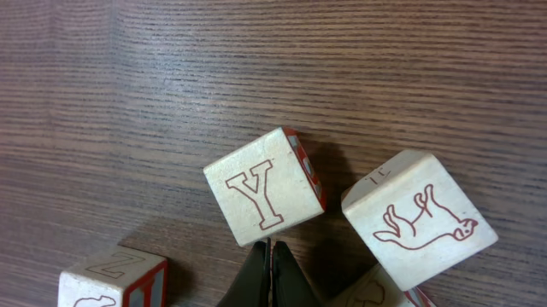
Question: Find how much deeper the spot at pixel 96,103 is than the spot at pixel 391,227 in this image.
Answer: Roughly 58 millimetres

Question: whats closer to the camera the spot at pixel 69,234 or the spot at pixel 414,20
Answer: The spot at pixel 414,20

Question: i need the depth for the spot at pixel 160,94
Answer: Roughly 130 millimetres

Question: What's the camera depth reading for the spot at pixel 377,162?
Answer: Roughly 109 millimetres

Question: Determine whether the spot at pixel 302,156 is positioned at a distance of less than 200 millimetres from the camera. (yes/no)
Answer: Yes

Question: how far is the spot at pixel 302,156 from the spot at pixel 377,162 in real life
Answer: Roughly 33 millimetres

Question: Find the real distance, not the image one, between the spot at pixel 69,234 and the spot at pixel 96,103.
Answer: Roughly 72 millimetres

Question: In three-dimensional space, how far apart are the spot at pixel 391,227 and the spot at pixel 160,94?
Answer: Roughly 111 millimetres

